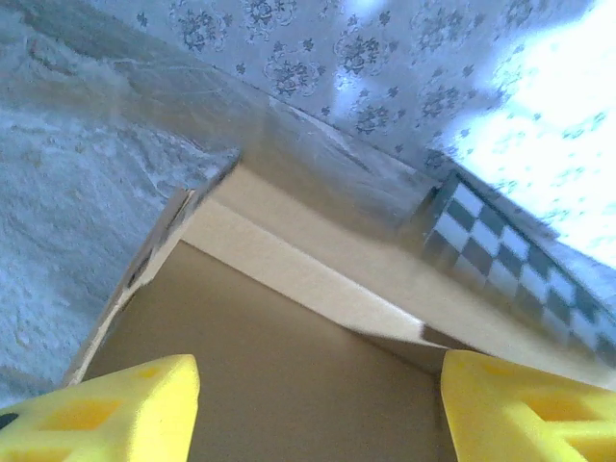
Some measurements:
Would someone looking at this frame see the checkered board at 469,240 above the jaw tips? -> yes
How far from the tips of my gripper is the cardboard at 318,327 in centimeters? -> 22.7cm
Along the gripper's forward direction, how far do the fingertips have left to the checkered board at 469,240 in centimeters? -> 31.8cm
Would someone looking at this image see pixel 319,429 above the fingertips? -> no
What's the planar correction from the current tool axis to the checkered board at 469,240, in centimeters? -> 17.4cm right, then 12.3cm down
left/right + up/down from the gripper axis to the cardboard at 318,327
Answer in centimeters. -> 0.1cm right, then 13.7cm down
